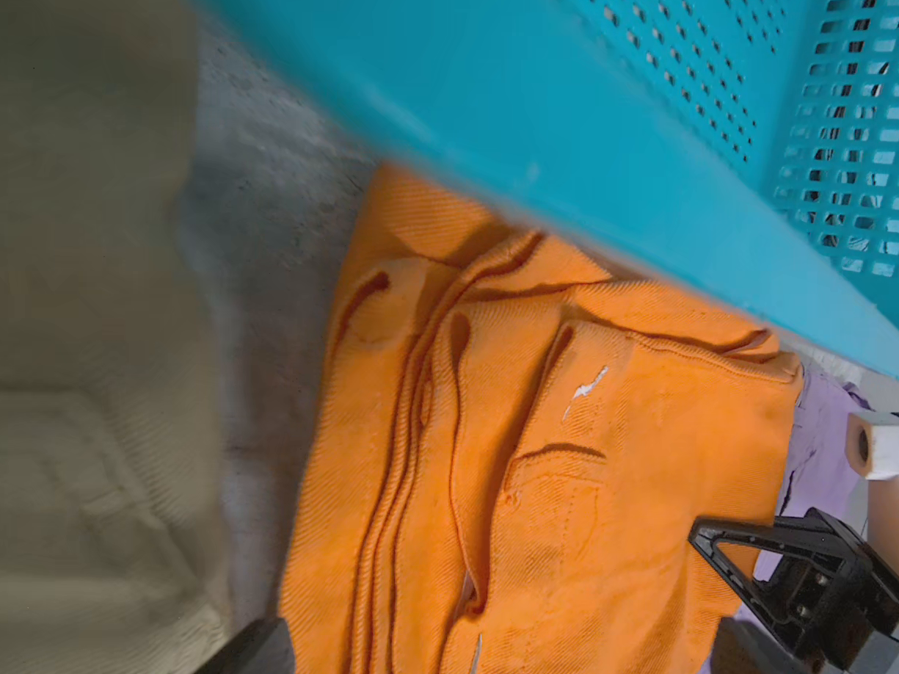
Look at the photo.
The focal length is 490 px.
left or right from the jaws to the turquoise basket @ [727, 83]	Right
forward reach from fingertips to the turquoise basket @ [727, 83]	193 millimeters
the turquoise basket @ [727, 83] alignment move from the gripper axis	Right 99 millimeters, then up 85 millimeters
